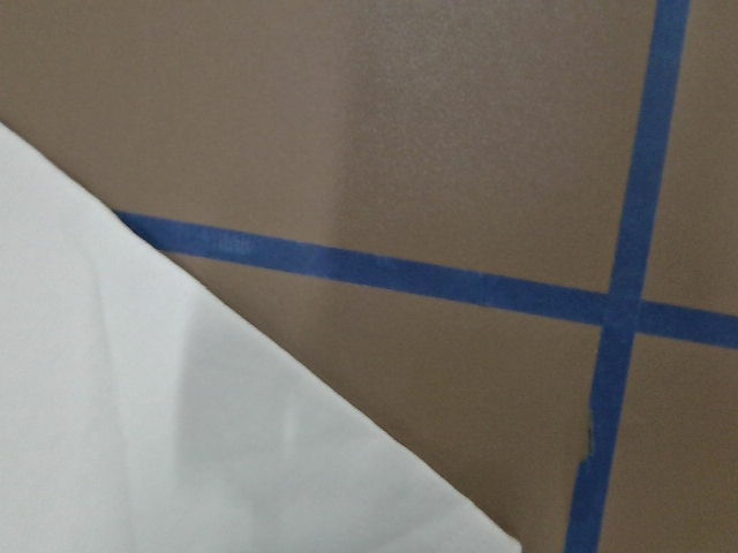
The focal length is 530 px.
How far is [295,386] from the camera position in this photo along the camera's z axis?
162mm

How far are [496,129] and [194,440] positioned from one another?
0.133 metres

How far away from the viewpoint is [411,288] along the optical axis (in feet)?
0.532

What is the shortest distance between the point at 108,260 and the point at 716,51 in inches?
7.73

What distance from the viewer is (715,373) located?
0.159 meters

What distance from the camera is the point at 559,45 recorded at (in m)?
0.162

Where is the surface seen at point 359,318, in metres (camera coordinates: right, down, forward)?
(-0.003, 0.013, 0.162)

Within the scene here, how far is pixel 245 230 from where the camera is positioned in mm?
164

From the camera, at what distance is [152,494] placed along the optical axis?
164 mm

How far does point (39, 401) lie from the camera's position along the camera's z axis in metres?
0.166

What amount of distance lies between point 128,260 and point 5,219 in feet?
0.138

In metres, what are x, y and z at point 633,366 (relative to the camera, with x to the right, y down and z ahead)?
(0.079, 0.028, 0.159)

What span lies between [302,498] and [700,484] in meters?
0.119

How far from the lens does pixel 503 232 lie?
161mm

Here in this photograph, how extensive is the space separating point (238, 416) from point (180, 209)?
0.066 metres

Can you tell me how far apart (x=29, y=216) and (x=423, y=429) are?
0.139 meters

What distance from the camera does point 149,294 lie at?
6.50 inches

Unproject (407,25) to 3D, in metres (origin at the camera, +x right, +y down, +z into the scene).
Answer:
(0.011, -0.076, 0.163)
